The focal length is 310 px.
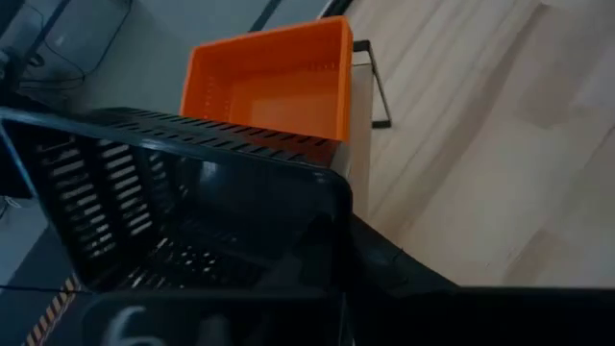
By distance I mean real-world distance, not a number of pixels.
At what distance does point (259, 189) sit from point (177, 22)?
1716 millimetres

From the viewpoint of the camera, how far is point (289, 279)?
0.203 feet

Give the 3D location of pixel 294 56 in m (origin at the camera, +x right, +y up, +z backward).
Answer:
(-0.013, 0.107, -0.278)

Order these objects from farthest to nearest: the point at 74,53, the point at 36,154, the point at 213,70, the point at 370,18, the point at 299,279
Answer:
the point at 74,53, the point at 370,18, the point at 213,70, the point at 36,154, the point at 299,279

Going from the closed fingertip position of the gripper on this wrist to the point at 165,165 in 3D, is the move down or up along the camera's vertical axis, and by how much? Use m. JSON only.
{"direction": "up", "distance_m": 0.025}

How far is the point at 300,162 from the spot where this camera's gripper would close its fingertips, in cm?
3.0

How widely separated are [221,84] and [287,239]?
209 millimetres

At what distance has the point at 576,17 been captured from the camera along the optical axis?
15.00 inches

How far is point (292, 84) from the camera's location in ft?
0.973

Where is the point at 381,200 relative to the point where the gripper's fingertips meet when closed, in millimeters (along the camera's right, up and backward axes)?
(85, -13, -302)

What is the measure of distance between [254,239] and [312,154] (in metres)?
0.083

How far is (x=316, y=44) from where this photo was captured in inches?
10.22

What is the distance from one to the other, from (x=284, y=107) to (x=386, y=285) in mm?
254

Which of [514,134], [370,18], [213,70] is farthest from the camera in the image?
[370,18]

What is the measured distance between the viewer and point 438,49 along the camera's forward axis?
432 millimetres

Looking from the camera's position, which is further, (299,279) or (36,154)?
(36,154)

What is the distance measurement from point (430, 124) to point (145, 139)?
0.378m

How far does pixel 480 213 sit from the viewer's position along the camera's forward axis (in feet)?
1.206

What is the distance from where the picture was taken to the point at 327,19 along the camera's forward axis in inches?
9.44

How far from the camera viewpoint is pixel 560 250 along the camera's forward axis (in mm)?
333

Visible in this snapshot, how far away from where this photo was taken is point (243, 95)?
1.039 ft

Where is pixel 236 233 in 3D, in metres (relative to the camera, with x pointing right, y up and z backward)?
(-0.041, -0.032, -0.174)

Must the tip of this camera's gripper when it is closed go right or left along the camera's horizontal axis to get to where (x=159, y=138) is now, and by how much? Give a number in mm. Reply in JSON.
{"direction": "left", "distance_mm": 62}

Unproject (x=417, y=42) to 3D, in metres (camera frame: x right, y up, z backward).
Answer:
(0.155, 0.192, -0.445)

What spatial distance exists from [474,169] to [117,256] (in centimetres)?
37.7

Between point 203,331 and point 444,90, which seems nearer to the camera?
point 203,331

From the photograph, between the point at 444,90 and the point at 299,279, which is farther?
the point at 444,90
